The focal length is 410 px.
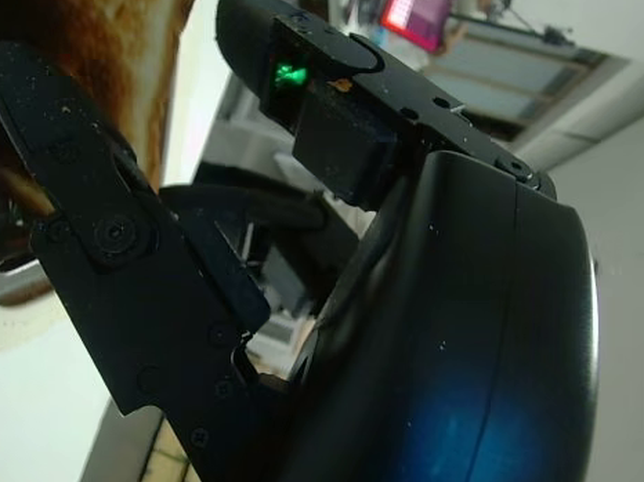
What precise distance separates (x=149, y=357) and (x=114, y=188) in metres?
0.031

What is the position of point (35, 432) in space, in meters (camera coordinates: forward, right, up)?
(0.397, -0.288, -0.193)

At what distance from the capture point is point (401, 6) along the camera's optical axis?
1379mm

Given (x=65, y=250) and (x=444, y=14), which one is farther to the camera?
(x=444, y=14)

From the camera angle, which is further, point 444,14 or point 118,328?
point 444,14

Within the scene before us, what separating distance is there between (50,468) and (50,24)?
0.513 meters

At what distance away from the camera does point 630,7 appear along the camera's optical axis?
8.197 ft

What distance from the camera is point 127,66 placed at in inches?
4.57

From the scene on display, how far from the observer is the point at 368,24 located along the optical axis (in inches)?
51.01

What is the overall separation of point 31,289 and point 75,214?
0.276 feet

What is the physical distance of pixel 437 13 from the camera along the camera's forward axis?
1.457 m

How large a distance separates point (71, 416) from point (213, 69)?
44.4 centimetres

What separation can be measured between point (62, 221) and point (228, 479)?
52 millimetres

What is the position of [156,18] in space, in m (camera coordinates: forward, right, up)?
(0.110, -0.045, 0.060)

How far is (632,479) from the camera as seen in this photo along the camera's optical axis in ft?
7.096

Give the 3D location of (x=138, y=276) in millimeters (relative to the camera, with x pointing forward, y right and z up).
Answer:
(71, -32, -6)

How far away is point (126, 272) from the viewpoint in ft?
0.231

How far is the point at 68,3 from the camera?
113 mm

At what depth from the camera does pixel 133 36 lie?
0.370 ft
